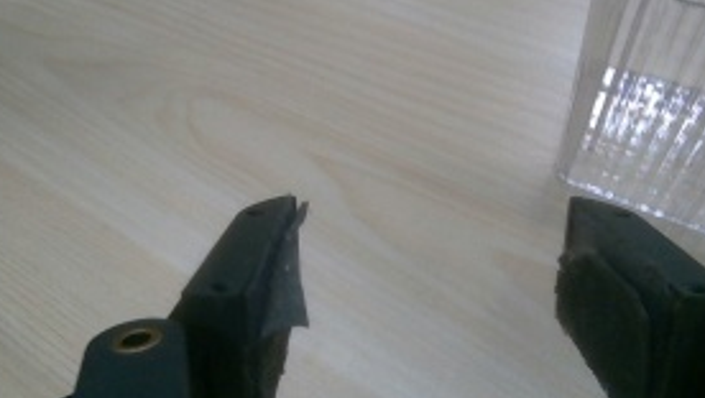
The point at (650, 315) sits 2.8 inches from the camera.
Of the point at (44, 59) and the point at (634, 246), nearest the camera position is the point at (634, 246).
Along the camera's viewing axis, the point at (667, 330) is 2.7 inches out.
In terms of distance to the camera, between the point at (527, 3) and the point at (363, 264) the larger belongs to the point at (527, 3).
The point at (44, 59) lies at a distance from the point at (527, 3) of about 9.8 inches.
